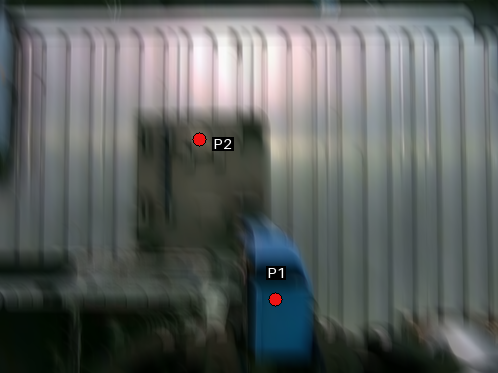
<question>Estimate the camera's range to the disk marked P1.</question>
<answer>That's 0.112 m.</answer>
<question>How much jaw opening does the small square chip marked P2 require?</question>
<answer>Something like 0.032 m.</answer>
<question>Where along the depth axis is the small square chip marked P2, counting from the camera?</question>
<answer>It's 0.478 m away.</answer>
